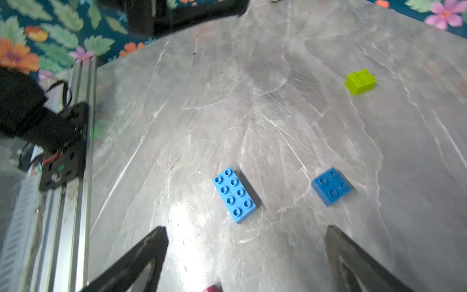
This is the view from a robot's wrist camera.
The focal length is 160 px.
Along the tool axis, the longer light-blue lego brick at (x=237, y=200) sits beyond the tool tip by 3.7 inches.
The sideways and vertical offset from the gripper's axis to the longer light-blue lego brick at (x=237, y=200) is 0.2 inches left and 2.7 inches down.
